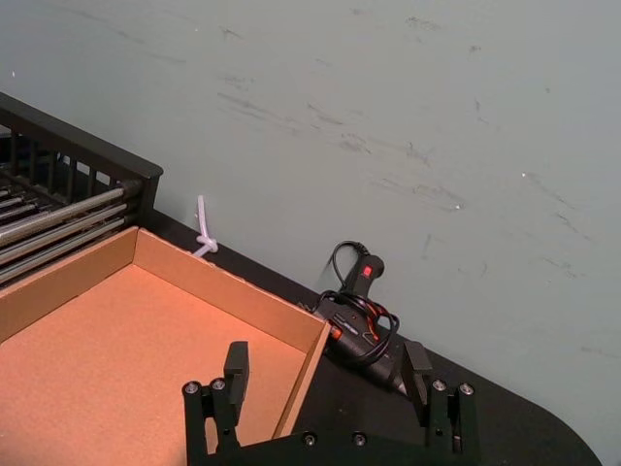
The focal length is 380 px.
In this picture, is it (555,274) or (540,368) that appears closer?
(555,274)

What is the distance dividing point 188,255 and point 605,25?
377mm

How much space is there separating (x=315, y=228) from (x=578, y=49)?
0.271m

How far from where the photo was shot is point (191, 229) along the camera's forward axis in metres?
0.452

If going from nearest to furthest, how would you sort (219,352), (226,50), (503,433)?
1. (219,352)
2. (503,433)
3. (226,50)

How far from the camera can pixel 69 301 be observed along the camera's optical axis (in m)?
0.297

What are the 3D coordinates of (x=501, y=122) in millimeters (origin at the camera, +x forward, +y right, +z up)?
(325, 161, 99)

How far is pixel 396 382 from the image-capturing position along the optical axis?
1.087ft

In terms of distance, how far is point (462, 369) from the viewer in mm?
402

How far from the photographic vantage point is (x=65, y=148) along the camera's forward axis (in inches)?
13.63

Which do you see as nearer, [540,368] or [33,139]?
[33,139]

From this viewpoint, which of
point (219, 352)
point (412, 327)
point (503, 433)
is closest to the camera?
point (219, 352)

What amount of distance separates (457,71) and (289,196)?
0.196 m

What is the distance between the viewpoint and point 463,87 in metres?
0.324

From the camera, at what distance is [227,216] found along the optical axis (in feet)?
1.442

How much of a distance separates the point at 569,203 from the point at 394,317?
0.184 metres

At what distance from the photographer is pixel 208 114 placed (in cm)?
40.4

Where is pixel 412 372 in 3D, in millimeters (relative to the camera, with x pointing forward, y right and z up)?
(163, 43, -57)

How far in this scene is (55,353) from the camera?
0.256 meters

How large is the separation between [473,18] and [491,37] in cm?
2.1

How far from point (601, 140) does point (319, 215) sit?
25.3 centimetres

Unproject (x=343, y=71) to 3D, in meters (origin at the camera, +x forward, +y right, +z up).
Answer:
(0.349, 0.028, 0.154)
